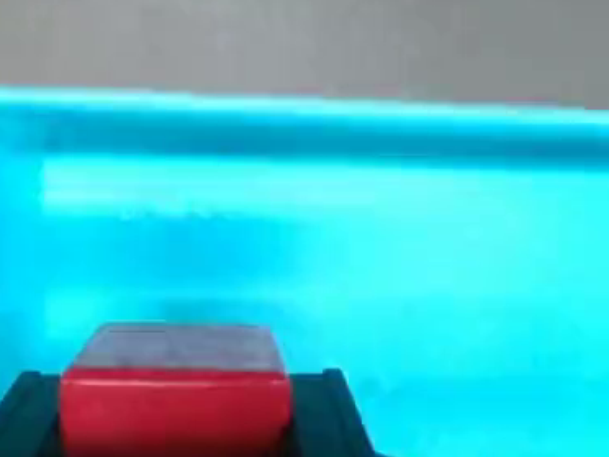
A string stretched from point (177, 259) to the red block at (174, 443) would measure 151 mm.
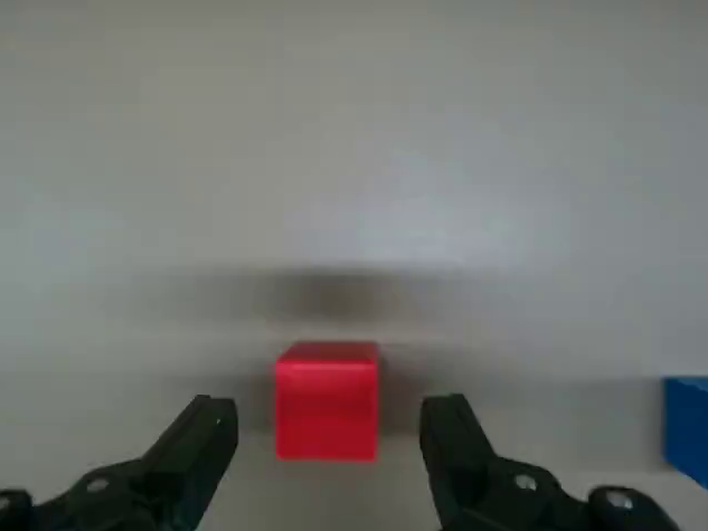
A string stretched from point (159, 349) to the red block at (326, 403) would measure 117 mm.
